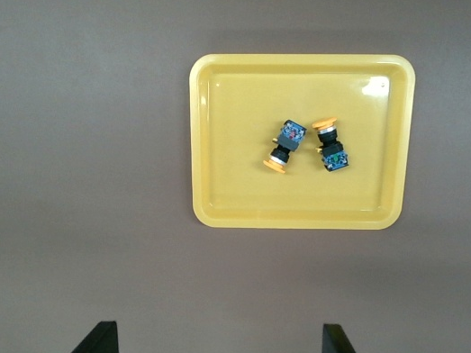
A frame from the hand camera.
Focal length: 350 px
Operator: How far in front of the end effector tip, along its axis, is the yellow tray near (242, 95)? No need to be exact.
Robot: 16 in
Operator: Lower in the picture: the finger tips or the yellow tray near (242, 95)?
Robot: the finger tips
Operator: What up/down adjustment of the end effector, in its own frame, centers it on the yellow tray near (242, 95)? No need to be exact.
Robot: 7 in up
